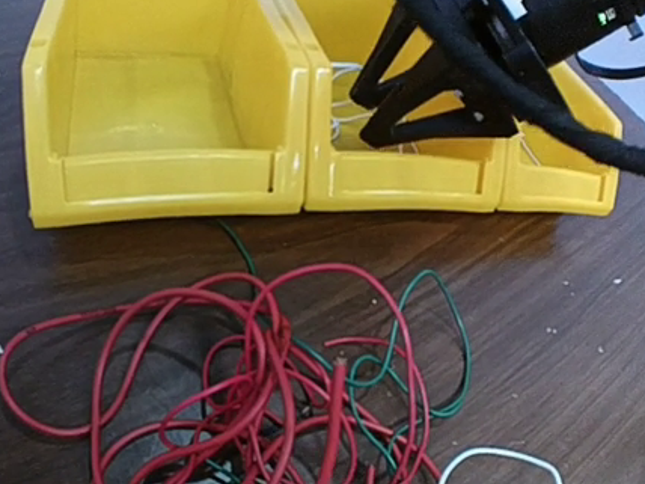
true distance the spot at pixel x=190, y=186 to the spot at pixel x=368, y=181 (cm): 8.5
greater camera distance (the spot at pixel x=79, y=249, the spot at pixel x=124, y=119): spot at pixel x=124, y=119
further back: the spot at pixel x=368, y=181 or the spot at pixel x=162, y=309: spot at pixel x=368, y=181
